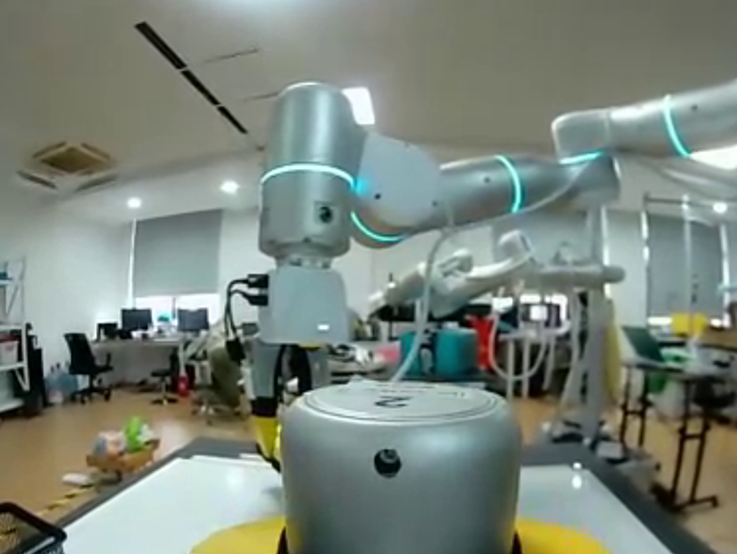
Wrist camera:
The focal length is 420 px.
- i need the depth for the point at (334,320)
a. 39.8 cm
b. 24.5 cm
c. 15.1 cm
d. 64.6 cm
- a.
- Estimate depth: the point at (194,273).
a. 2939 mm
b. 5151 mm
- b.
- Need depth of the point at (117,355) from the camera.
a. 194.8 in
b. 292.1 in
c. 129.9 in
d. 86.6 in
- a.
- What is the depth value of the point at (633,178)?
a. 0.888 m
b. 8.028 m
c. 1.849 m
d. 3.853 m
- d.
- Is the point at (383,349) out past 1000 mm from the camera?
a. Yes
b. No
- a.
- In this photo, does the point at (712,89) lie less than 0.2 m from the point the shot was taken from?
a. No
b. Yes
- a.
